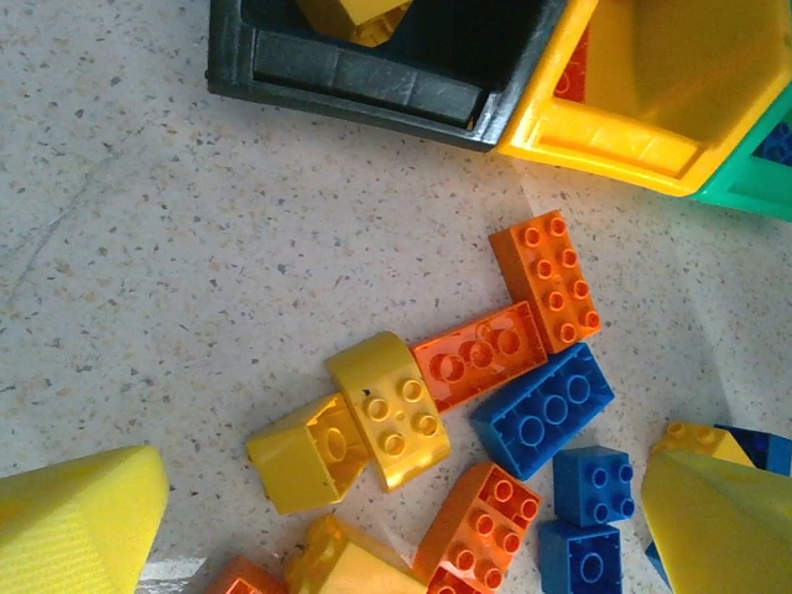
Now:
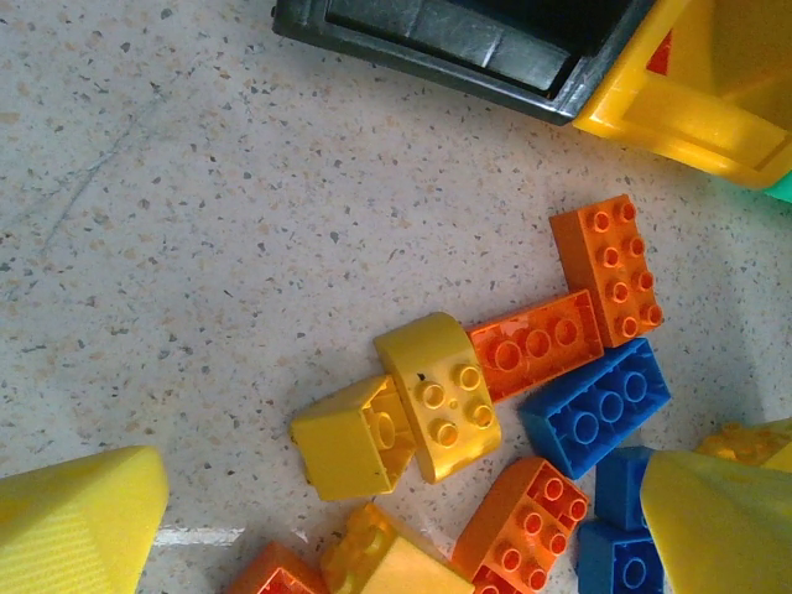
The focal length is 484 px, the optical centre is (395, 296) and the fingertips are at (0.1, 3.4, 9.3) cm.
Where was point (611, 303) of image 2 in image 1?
[549, 312]
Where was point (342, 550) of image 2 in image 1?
[303, 560]
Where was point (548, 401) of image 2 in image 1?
[495, 408]
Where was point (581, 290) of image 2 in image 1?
[520, 301]
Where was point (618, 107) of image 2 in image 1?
[534, 132]
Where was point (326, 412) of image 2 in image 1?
[277, 430]
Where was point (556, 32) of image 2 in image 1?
[466, 73]
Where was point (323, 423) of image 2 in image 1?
[274, 441]
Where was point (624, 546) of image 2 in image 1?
[578, 542]
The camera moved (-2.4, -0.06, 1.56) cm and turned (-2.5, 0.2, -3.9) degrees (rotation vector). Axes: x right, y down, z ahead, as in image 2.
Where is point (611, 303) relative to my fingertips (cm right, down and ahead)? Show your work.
Same point in image 1: (549, 312)
Lens distortion: small
Without the rotation = (549, 312) rotated by (2.5, -0.2, 3.9) degrees = (546, 301)
Parallax in x = 546 - 611 = -65 px
Pixels from centre = 546 - 395 = 151 px
Depth = (focal length · move right - pixels from centre · move ahead) / parallax = (484 · (-2.4) - 151 · 1.56) / (-65) = (-1161.6 - 235.56) / (-65) = -1397.16 / (-65) = 21.5 cm
Right of the camera = (x - centre x) · depth / focal length = (611 - 395) · 21.5 / 484 = 9.6 cm
Down from the camera = (y - centre y) · depth / focal length = (303 - 296) · 21.5 / 484 = 0.3 cm
From the fingertips = (right, down, depth) - fingertips = (9.6, 0.3, 21.5) - (0.1, 3.4, 9.3) = (9.5, -3.1, 12.2) cm
Between the fingers? no
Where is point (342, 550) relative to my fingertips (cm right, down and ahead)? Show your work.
Same point in image 1: (303, 560)
Lens distortion: small
Without the rotation = (303, 560) rotated by (2.5, -0.2, 3.9) degrees = (287, 527)
Parallax in x = 287 - 342 = -55 px
Pixels from centre = 287 - 395 = -108 px
Depth = (focal length · move right - pixels from centre · move ahead) / parallax = (484 · (-2.4) - (-108) · 1.56) / (-55) = (-1161.6 - (-168.48)) / (-55) = -993.12 / (-55) = 18.1 cm
Right of the camera = (x - centre x) · depth / focal length = (342 - 395) · 18.1 / 484 = -2.0 cm
Down from the camera = (y - centre y) · depth / focal length = (550 - 296) · 18.1 / 484 = 9.5 cm
From the fingertips = (right, down, depth) - fingertips = (-2.0, 9.5, 18.1) - (0.1, 3.4, 9.3) = (-2.1, 6.1, 8.8) cm
Between the fingers? no
